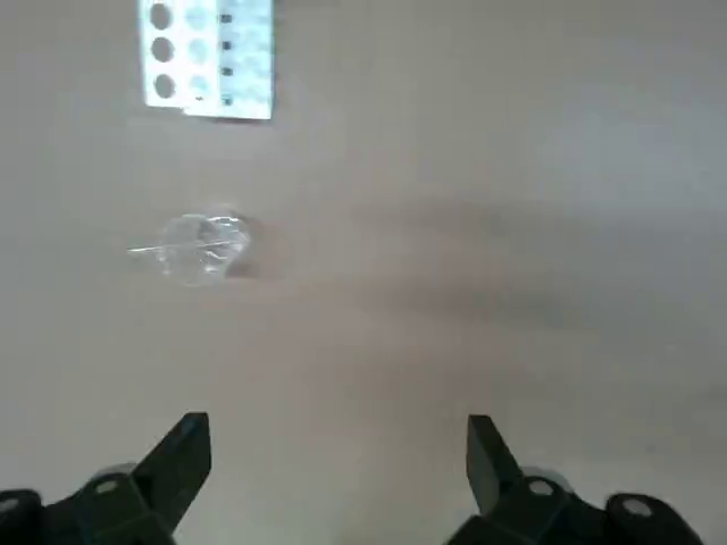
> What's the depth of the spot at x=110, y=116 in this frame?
Looks like 52.4 centimetres.
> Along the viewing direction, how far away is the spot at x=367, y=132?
Maybe 52.5 centimetres.
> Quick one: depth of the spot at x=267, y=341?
Close to 59.2 centimetres.
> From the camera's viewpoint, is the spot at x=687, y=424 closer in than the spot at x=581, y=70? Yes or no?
no
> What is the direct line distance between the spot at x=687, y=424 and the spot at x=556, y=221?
Around 35.7 centimetres.
